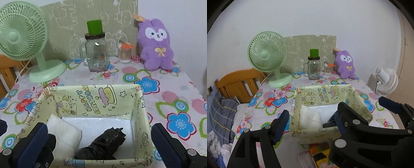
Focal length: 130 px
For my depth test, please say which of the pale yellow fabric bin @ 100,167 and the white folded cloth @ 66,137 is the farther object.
white folded cloth

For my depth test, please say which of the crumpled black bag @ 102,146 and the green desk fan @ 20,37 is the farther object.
green desk fan

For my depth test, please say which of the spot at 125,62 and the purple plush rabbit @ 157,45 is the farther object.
spot at 125,62

